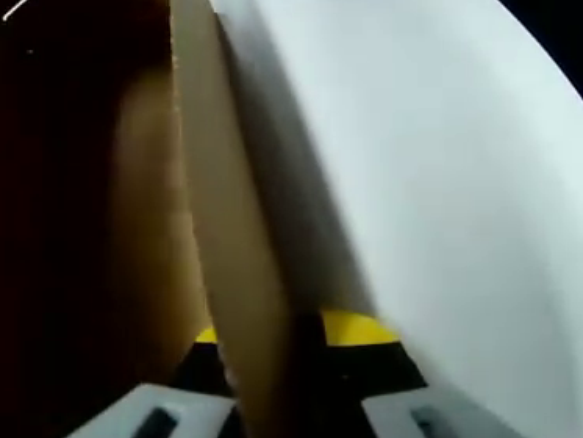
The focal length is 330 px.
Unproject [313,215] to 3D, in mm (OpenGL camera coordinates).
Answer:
(10, 2, -148)

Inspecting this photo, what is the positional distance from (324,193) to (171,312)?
0.292 ft

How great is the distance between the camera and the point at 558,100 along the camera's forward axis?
13.7cm

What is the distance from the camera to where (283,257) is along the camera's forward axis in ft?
0.475

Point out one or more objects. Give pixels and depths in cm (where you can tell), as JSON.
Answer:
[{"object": "brown cardboard shoe box", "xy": [2, 226]}, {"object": "white table", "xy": [455, 194], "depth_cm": 13.7}]

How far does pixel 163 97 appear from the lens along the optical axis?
0.178m

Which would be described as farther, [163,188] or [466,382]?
[163,188]

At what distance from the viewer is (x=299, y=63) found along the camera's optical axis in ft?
0.591

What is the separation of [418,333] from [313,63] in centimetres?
15.5

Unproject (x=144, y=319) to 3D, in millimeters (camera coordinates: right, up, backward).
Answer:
(-68, -50, -141)

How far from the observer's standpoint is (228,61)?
193 mm

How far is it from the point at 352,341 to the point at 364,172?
3.24 inches

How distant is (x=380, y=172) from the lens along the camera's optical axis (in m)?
0.148

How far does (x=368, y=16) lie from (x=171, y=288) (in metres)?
0.201

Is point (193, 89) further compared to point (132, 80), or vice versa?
point (132, 80)

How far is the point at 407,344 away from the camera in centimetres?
12.2

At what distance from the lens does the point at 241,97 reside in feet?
0.589

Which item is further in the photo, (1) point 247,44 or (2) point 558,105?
(1) point 247,44
